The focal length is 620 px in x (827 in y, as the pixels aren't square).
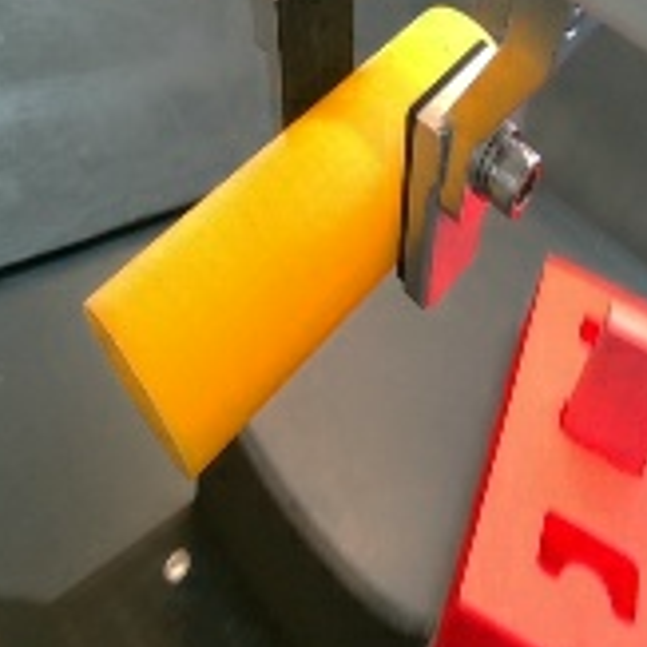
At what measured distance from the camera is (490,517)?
26.3cm

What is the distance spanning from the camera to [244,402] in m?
0.120

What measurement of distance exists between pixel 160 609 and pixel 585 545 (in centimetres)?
18.5

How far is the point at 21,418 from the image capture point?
1.024 feet

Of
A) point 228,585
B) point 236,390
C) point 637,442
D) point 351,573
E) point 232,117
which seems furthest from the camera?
point 232,117

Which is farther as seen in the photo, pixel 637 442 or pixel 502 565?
pixel 637 442

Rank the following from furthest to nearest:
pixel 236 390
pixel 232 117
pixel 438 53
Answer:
pixel 232 117 → pixel 438 53 → pixel 236 390

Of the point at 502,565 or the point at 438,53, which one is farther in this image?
the point at 502,565

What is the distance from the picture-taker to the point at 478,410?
0.380 metres

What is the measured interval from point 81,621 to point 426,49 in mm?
211

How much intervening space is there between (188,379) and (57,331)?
0.271m

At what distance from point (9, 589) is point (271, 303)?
20.4 centimetres

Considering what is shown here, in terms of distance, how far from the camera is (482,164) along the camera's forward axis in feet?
0.374

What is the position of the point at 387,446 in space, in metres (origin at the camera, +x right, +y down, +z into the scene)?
(0.036, 0.052, 0.348)

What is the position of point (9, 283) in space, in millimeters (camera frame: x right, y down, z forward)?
(-185, -18, 369)

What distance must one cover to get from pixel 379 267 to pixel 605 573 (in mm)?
199

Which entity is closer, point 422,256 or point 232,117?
point 422,256

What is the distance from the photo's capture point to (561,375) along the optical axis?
33.3 centimetres

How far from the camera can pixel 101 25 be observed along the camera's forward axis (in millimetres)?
422

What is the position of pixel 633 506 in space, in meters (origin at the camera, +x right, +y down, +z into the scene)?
(0.144, 0.064, 0.283)

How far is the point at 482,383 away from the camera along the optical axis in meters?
0.398

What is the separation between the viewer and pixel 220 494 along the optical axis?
274 mm
